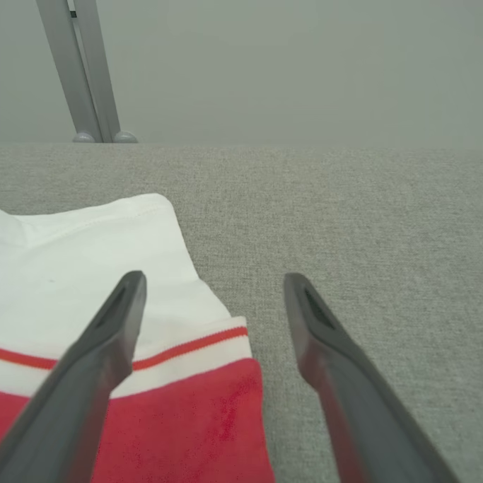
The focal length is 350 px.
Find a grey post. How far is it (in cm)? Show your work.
Location: (77, 73)
Edges: (59, 78), (108, 65)
Size in the image = sqrt((108 - 59)^2 + (78 - 65)^2) = 51 px
Actual size ≈ 7.8 cm
Depth = focal length * actual size / size in the image = 350 * 7.8 / 51 = 53.5 cm
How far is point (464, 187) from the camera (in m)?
0.232
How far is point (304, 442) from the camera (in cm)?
11.6
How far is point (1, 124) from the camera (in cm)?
56.9
